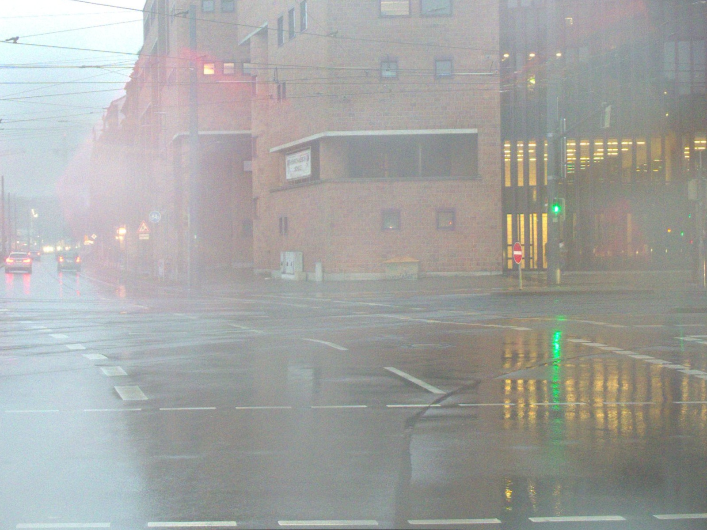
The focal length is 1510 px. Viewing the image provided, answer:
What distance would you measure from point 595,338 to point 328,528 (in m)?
15.5

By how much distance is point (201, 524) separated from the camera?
8.12 meters

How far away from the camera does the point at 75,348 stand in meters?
23.7

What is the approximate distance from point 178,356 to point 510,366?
799 inches

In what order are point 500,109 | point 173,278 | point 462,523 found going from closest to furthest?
point 462,523, point 500,109, point 173,278

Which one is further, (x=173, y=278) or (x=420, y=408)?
(x=173, y=278)

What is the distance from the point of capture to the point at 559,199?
193 feet

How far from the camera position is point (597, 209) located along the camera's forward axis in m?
65.1

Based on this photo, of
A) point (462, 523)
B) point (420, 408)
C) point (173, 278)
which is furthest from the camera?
point (173, 278)

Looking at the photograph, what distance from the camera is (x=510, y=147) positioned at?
218 feet

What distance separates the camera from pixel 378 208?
6673 centimetres

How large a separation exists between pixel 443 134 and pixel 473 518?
58.8 m

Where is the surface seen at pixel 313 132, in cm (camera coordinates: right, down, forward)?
(-189, -616, 7093)

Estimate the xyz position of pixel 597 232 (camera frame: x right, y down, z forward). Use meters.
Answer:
(10.47, -1.36, 65.18)

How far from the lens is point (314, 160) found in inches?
2831

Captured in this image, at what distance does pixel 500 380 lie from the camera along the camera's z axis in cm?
6647

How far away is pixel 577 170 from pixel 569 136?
132 centimetres

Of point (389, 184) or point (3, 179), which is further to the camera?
point (389, 184)

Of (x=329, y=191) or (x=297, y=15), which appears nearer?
(x=329, y=191)

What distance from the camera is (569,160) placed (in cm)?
5837

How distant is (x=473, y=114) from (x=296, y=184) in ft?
43.9

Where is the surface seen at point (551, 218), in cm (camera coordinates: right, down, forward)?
(864, -200, 6634)

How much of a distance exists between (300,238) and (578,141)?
20481 millimetres
